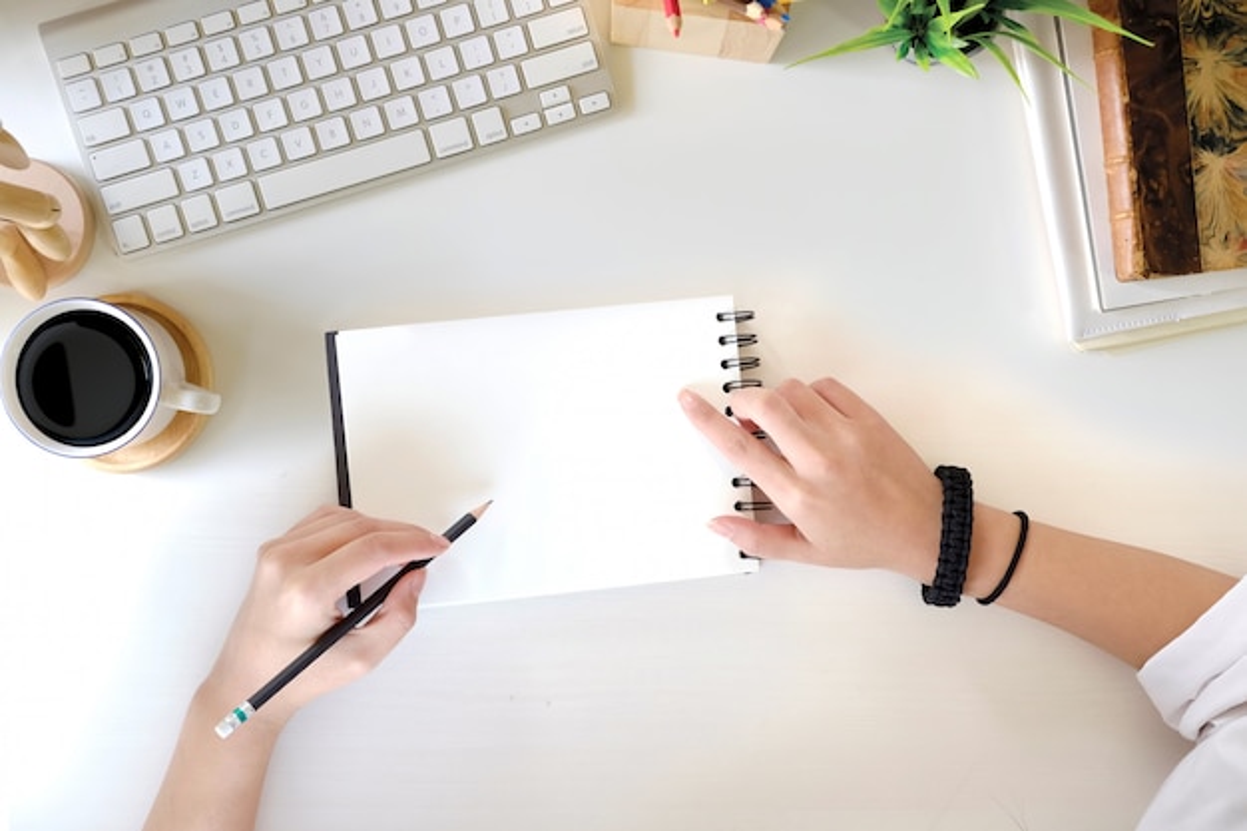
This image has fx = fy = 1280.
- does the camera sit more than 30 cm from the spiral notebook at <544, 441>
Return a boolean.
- true
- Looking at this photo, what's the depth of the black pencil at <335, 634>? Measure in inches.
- ~25.4 in
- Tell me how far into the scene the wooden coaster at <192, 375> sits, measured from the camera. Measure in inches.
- ~27.5 in
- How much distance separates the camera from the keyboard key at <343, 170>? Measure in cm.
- ~70.5 cm
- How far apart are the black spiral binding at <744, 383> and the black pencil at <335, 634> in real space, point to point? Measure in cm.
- ~25.8 cm
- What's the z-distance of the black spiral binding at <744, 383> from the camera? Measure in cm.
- ~71.6 cm
